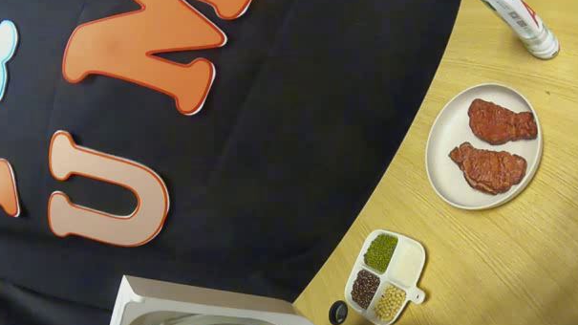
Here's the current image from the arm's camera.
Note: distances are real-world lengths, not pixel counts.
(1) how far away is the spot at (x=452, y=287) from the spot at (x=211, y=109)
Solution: About 21.7 in apart.
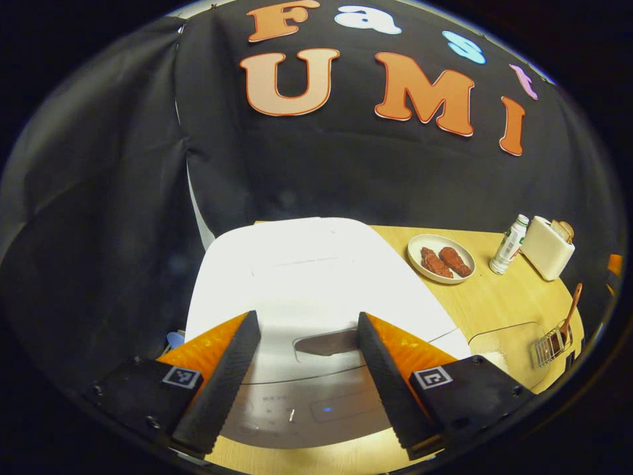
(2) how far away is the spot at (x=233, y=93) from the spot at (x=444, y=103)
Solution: About 27.5 in apart.
